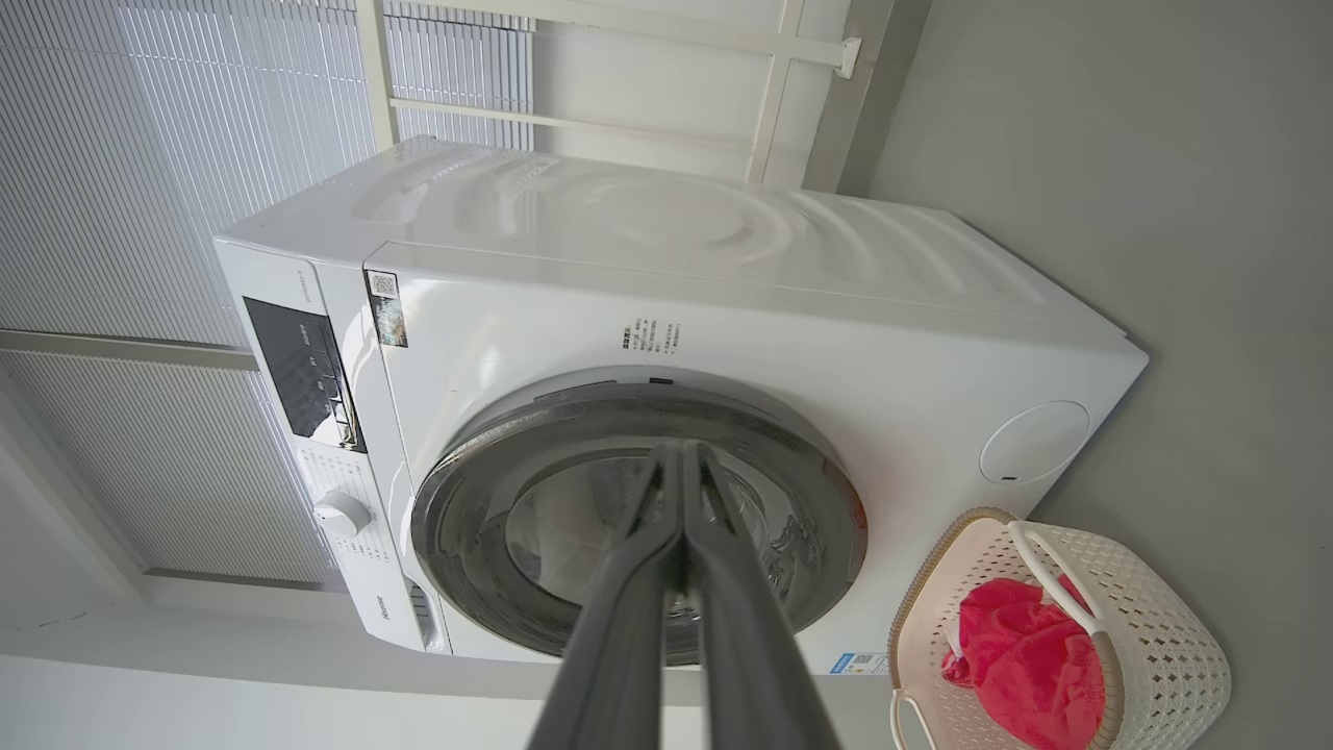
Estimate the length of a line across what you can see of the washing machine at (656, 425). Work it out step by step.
Actual size ≈ 73.0 cm
Opposite edges: (260, 371), (1055, 481)
Apparent size = √((1055 − 260)² + (481 − 371)²) = 803 px
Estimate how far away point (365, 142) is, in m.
1.048
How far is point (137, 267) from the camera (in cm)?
118.1
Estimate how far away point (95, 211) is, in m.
1.107
